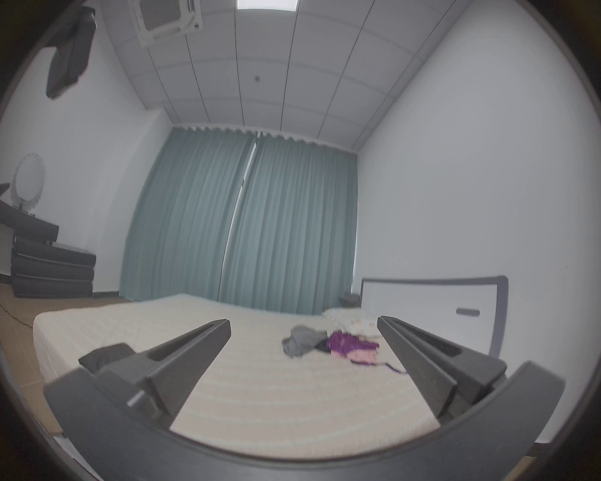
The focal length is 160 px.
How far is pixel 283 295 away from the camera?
1936mm

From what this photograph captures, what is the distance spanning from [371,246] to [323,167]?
1405 mm

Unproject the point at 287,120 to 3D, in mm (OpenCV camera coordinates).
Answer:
(-184, -1780, 2068)

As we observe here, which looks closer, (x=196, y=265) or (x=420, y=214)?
(x=420, y=214)

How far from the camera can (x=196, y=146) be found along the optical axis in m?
2.108

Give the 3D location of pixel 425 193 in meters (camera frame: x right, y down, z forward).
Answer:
(0.999, -0.372, 1.063)

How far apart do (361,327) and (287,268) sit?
1.158 metres

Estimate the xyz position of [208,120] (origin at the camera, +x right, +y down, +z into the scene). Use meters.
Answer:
(-1.491, -1.972, 2.057)

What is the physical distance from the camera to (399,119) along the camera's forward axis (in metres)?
1.380

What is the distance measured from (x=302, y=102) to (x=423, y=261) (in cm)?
226.7

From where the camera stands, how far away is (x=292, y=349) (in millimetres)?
682

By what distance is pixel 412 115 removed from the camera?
1.177 metres

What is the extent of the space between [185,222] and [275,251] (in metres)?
1.294

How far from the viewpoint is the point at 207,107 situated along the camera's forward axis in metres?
1.801

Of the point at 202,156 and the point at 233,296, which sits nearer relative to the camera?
the point at 233,296

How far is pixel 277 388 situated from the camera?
43.3cm

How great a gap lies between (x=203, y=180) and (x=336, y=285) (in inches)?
92.97

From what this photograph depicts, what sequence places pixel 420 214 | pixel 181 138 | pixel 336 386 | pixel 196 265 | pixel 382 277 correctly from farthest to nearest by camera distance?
pixel 181 138 → pixel 196 265 → pixel 382 277 → pixel 420 214 → pixel 336 386

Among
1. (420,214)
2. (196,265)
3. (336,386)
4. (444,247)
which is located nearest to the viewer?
(336,386)

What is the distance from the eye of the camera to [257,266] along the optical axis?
1.946 m

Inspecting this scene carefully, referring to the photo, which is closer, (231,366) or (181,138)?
(231,366)

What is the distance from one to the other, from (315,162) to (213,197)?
5.222ft

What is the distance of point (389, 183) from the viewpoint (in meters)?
1.584
